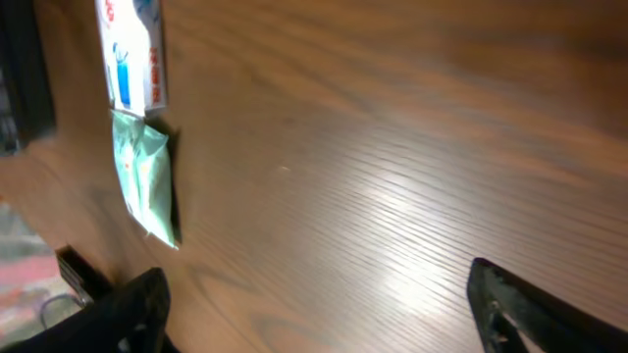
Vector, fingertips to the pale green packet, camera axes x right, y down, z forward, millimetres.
(-151, -56, 187)
